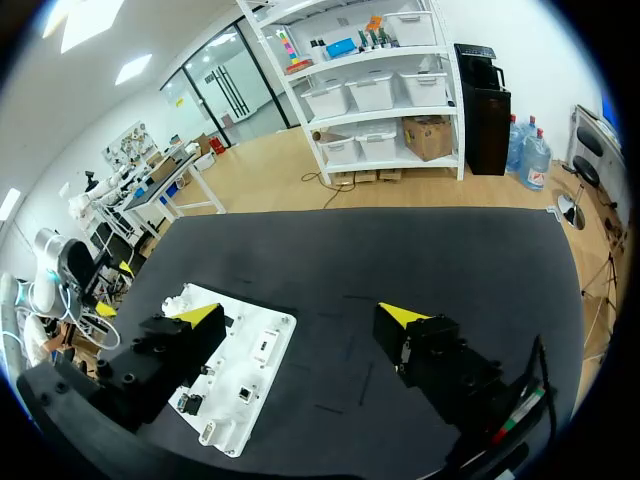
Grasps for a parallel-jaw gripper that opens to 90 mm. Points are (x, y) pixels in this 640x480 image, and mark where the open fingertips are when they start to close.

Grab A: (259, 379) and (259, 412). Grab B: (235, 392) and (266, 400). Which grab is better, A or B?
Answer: B

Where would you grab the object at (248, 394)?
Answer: [[250, 410], [251, 379]]

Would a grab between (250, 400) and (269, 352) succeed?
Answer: No

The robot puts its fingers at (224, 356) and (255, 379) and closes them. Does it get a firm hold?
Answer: No

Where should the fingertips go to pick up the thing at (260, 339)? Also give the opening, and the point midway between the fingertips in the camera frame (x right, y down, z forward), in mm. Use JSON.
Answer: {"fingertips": [[252, 340], [289, 358]], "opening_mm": 68, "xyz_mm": [-54, 160, 260]}

